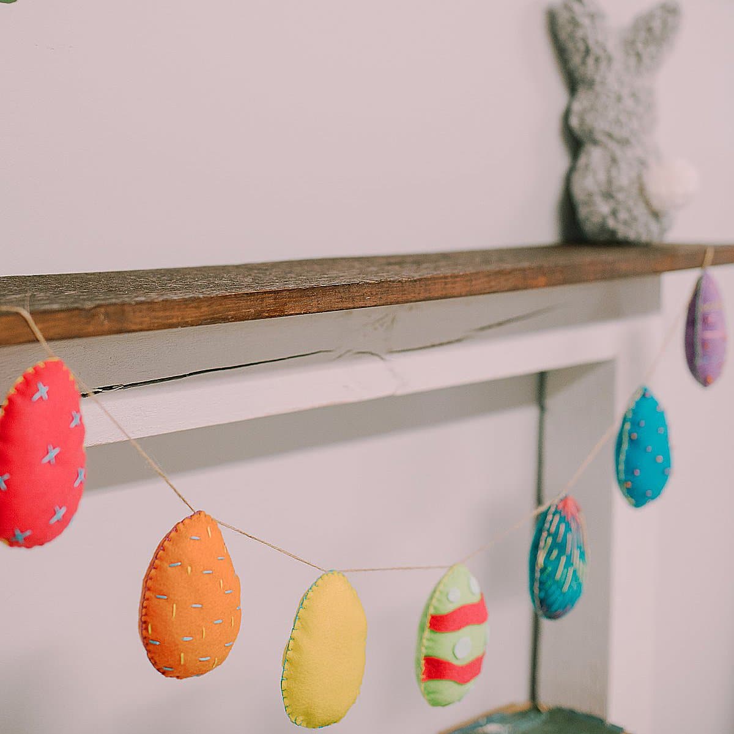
Distance, the yellow felt egg at (325, 653) to the teal felt egg at (558, 560)? I need it in centimetres. Roughly is fine. Don't use digits.
Twenty-two centimetres
What length does the yellow felt egg at (325, 653) have? I need it in centimetres. Roughly is fine. Don't use digits.
Ten centimetres
Give the true size of the teal felt egg at (558, 560) along its longest axis. I need it in centimetres. Roughly is fine. Don't use digits.
Nine centimetres
Tell me how long the purple felt egg at (706, 332) is, end to end. I need it in centimetres. Roughly is fine. Don't use digits.
Nine centimetres
which one is more distant the yellow felt egg at (325, 653) or the teal felt egg at (558, 560)
The teal felt egg
